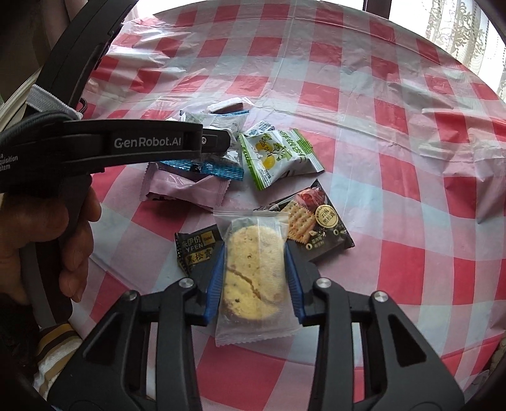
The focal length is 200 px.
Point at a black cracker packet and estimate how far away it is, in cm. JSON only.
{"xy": [317, 227], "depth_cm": 13.7}
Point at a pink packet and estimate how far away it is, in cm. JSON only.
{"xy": [206, 192], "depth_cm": 15.7}
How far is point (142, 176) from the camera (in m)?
0.186
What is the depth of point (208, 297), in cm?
7.2
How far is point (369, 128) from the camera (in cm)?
21.4
